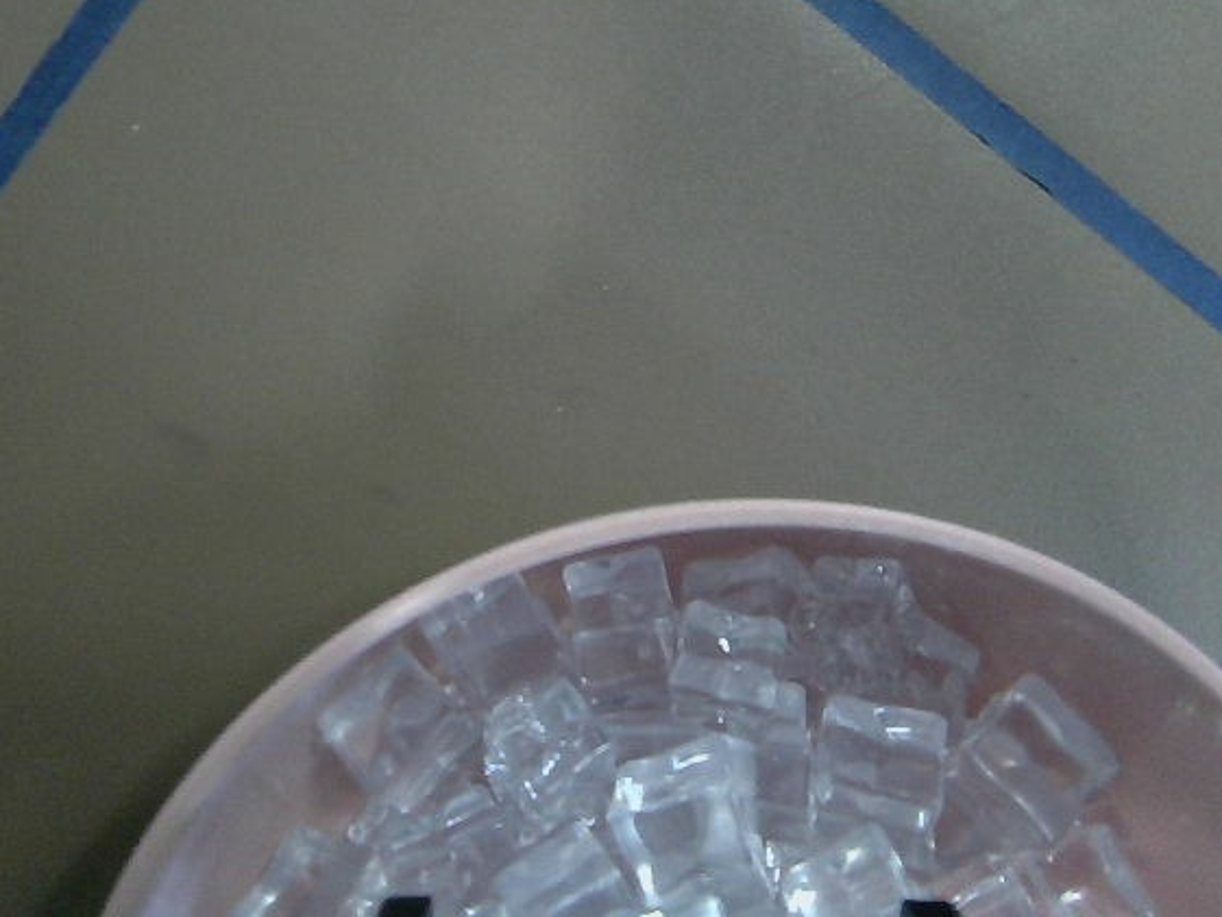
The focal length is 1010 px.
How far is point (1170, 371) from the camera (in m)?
0.241
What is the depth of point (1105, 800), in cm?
19.1
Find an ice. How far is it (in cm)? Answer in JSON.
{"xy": [547, 754], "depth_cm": 18.6}
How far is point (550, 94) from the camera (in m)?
0.231
